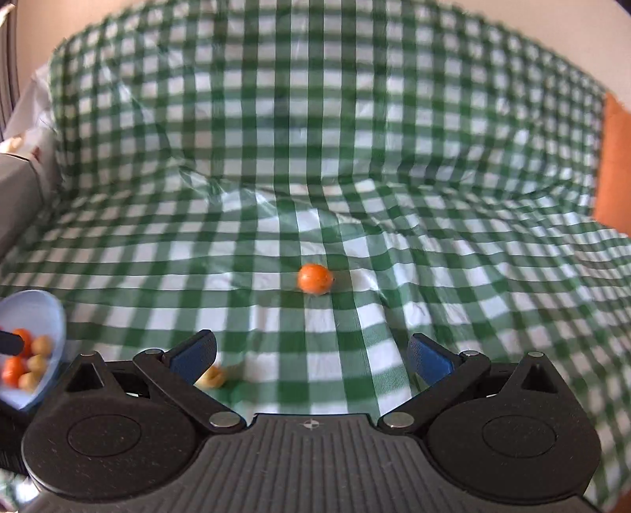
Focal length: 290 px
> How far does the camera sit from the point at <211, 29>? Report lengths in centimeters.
39.4
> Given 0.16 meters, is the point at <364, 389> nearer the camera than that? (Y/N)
N
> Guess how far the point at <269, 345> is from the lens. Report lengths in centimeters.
28.6
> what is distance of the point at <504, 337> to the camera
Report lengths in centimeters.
28.7
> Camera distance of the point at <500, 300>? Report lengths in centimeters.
33.0
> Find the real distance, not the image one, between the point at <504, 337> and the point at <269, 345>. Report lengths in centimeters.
26.8
